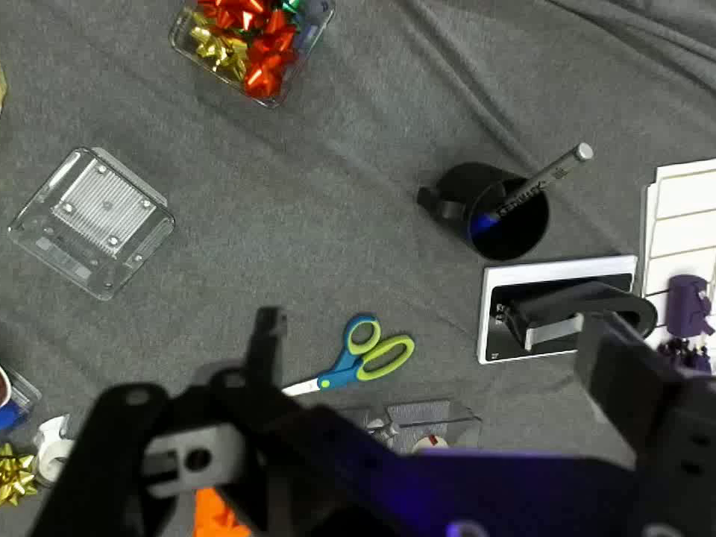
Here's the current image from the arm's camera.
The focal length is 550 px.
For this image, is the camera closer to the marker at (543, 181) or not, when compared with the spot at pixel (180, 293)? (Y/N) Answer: Y
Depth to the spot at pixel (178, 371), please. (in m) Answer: 0.612 m
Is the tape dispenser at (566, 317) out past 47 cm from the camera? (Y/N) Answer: Y
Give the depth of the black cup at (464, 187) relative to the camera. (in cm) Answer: 55.5 cm
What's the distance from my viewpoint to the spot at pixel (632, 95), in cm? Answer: 62.6 cm
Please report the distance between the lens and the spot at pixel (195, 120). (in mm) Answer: 526 mm
